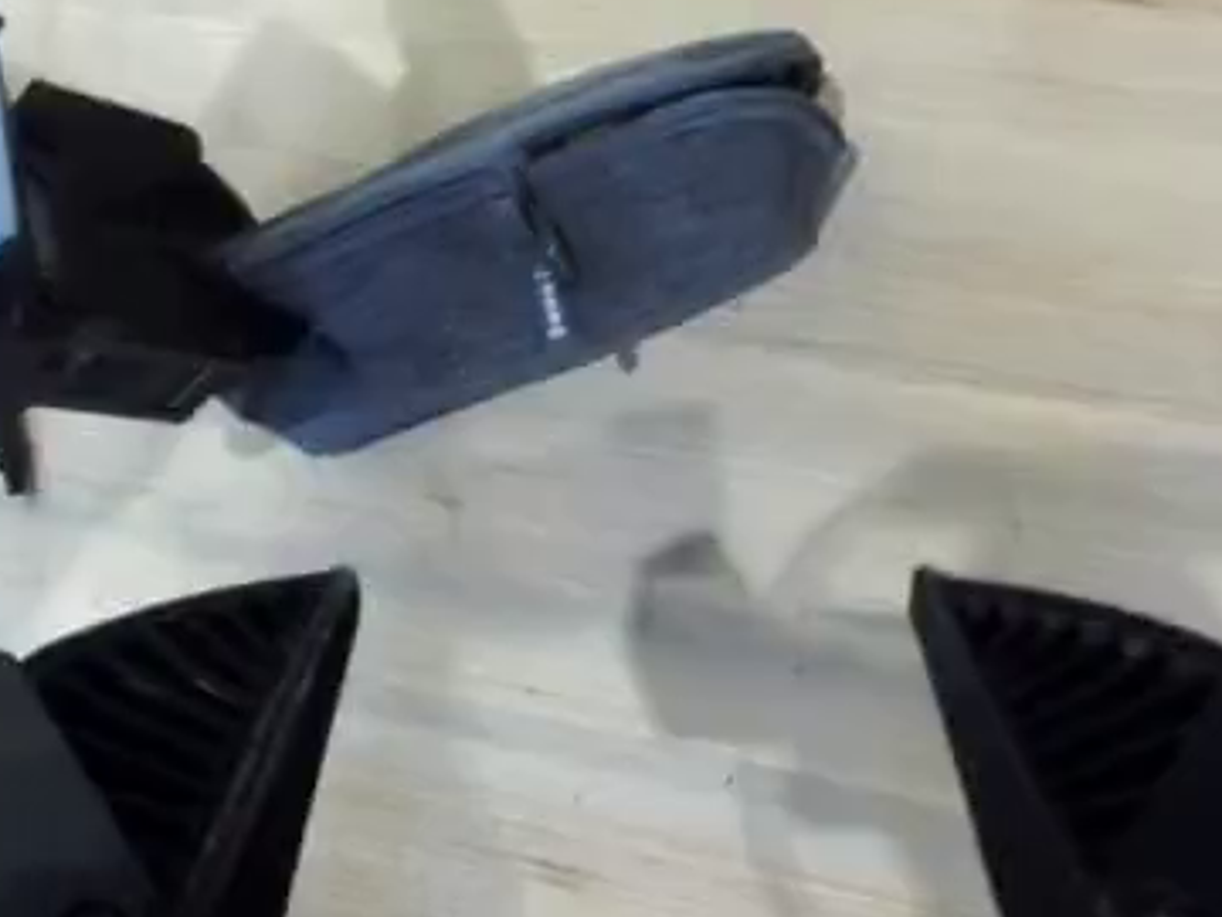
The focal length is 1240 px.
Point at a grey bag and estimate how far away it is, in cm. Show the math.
Position in the image: (595, 212)
Edge pixels: (302, 321), (840, 130)
Apparent size = sqrt((840 - 302)**2 + (321 - 130)**2) = 571 px
True size ~ 17.9 cm
Distance from the camera = focal length * true size / apparent size = 1240 * 17.9 / 571 = 38.9 cm
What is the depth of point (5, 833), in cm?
12.1
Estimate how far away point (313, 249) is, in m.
0.37
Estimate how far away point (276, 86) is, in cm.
47.3
